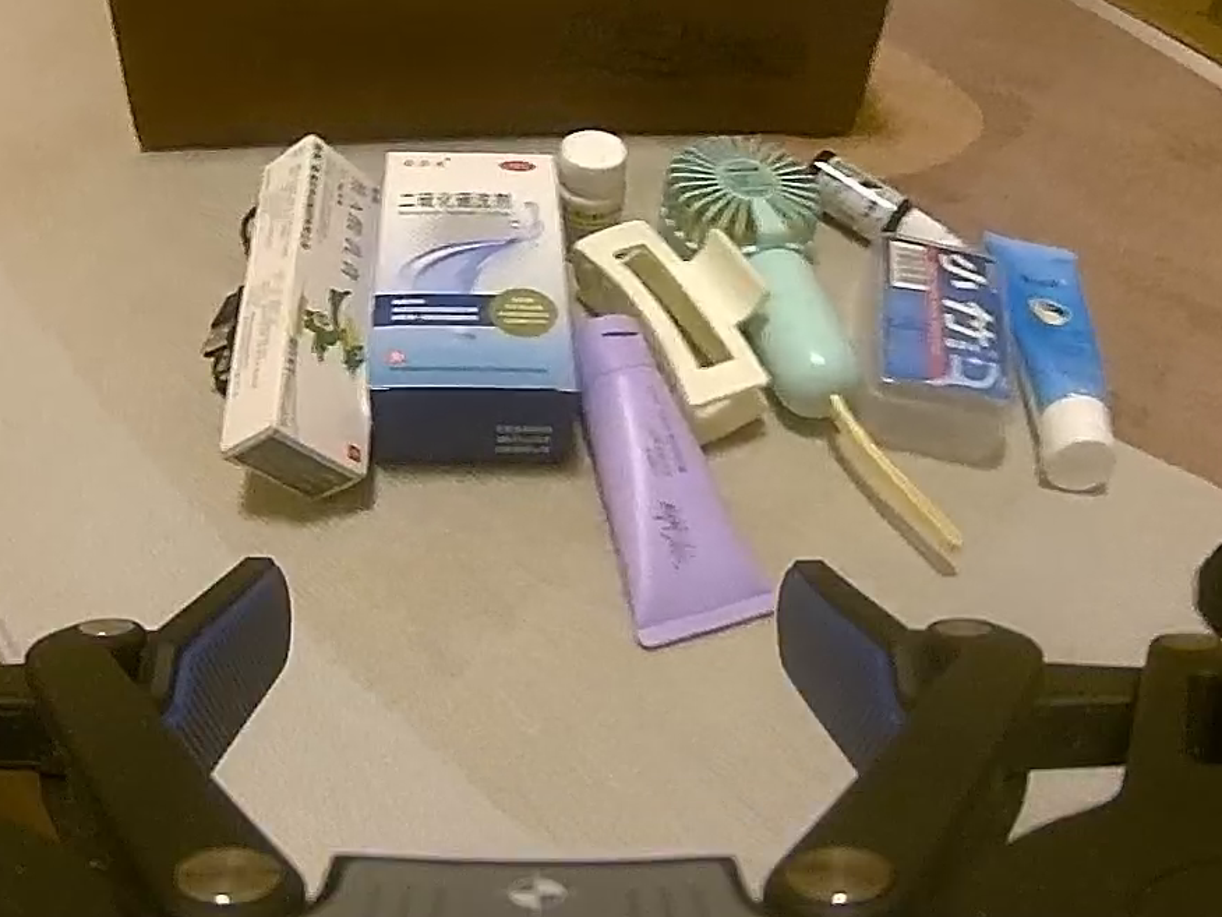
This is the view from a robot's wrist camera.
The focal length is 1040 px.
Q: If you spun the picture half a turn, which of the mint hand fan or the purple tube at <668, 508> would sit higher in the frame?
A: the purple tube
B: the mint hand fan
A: A
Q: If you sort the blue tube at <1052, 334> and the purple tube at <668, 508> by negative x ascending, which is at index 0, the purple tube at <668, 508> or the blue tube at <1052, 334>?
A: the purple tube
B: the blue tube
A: B
